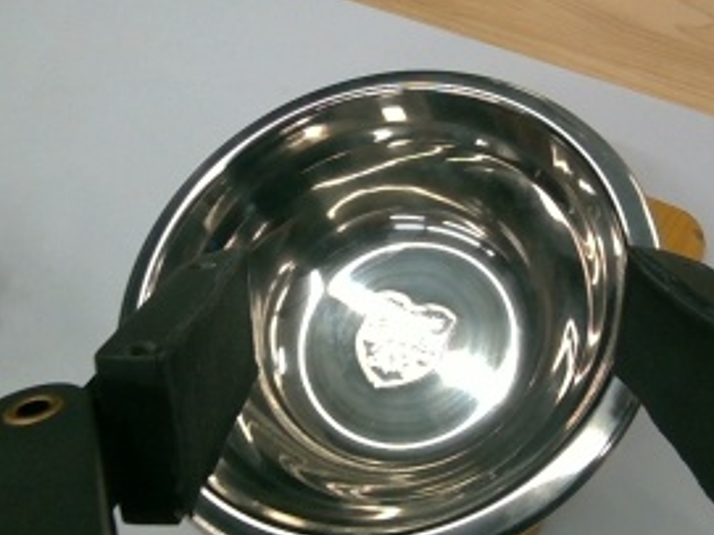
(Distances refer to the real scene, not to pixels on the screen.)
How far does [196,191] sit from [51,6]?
0.949ft

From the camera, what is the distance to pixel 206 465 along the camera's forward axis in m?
0.081

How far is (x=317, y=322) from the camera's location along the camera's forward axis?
189 mm

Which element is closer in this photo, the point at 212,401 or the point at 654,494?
the point at 212,401

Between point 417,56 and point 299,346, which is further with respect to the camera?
point 417,56

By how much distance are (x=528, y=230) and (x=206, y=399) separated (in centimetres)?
11.7

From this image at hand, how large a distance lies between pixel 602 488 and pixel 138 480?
0.124m

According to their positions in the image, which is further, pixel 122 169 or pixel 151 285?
pixel 122 169

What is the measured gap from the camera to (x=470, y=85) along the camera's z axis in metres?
0.165

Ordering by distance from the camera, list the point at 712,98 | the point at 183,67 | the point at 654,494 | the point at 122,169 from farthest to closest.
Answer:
1. the point at 183,67
2. the point at 122,169
3. the point at 712,98
4. the point at 654,494

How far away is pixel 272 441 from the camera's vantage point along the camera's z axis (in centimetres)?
15.9

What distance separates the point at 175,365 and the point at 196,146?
0.209 metres

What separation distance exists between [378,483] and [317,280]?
0.070 meters

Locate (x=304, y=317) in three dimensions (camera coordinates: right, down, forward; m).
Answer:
(-0.017, 0.016, 0.190)

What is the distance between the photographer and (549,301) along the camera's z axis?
16.2cm

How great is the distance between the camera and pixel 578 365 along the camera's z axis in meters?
0.130

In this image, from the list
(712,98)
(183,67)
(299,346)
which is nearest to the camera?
(299,346)

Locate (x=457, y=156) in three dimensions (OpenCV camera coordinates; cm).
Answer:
(3.1, -3.5, 17.7)

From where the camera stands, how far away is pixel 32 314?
0.783ft

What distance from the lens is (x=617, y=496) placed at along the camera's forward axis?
0.148 meters

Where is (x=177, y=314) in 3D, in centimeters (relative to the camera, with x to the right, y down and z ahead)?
(-2.4, 0.6, 7.8)

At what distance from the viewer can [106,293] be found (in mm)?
232

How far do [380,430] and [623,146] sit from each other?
0.131 m
